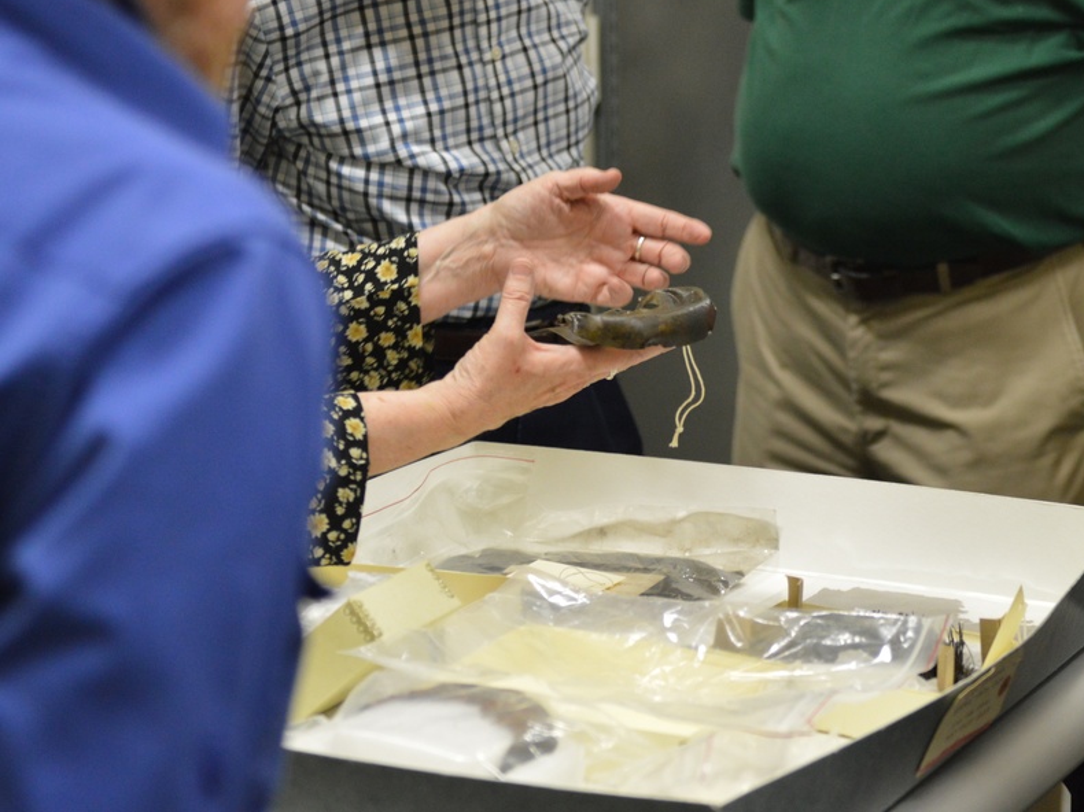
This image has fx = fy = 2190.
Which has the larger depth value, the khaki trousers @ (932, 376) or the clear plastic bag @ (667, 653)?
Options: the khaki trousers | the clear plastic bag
the khaki trousers
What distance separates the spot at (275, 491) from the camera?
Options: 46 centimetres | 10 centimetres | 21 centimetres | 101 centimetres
101 centimetres
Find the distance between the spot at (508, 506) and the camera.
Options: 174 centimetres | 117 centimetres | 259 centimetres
174 centimetres
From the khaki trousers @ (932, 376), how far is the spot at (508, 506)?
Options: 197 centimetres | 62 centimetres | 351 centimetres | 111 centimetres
62 centimetres
